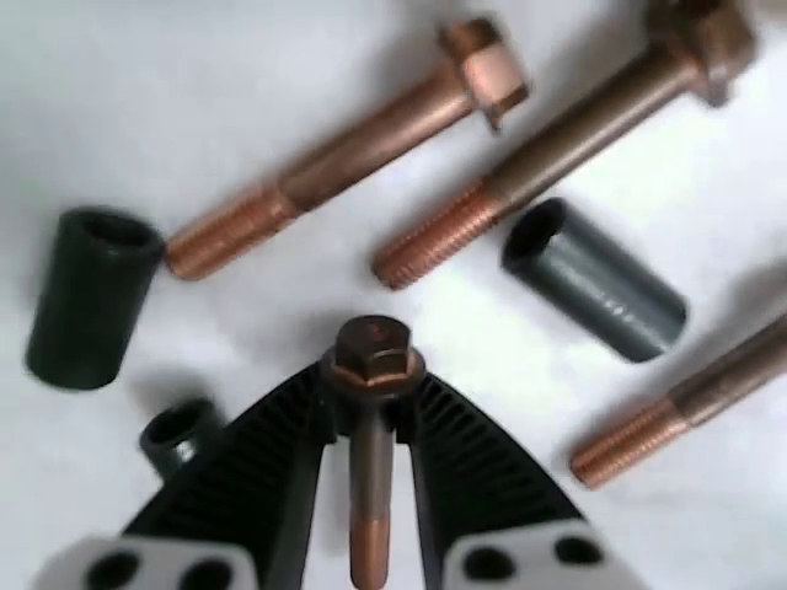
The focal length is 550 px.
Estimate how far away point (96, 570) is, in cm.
7.0
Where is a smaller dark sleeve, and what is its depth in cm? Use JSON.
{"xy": [178, 430], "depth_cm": 12.9}
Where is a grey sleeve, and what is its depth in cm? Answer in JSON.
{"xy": [597, 283], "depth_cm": 10.6}
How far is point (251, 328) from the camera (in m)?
0.128
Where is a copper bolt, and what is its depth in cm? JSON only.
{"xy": [370, 467], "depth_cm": 11.9}
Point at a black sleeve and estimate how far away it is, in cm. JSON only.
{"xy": [92, 294], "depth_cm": 10.8}
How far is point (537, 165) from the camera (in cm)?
10.3
